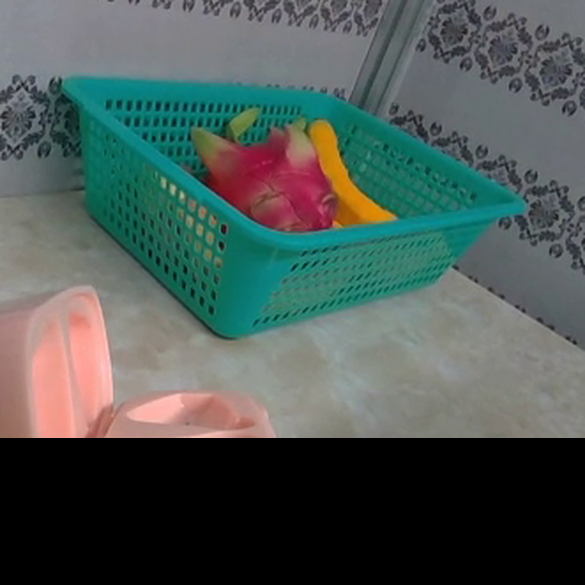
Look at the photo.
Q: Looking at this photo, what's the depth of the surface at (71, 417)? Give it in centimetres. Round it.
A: 7 cm
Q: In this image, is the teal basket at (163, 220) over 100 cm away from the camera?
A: no
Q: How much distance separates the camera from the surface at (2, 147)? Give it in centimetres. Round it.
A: 53 cm
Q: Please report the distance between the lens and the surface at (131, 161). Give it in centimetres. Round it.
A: 49 cm
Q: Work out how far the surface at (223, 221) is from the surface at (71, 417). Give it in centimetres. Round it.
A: 34 cm
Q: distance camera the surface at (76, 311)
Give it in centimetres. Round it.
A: 8 cm
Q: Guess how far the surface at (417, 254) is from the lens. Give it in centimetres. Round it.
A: 58 cm
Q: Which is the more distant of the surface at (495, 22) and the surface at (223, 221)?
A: the surface at (495, 22)
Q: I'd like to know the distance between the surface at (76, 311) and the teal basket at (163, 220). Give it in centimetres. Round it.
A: 40 cm
